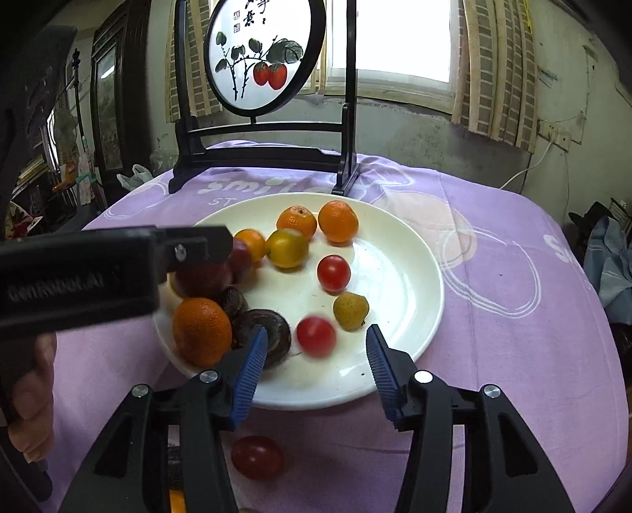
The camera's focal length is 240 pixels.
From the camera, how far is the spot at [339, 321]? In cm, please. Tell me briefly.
Approximately 17.8 centimeters.
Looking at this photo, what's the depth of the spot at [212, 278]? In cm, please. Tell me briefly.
Maybe 15.8 centimeters.
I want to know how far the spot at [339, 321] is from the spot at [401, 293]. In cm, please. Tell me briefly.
Approximately 6.6 centimeters.
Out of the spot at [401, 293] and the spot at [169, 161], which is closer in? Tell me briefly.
It's the spot at [401, 293].
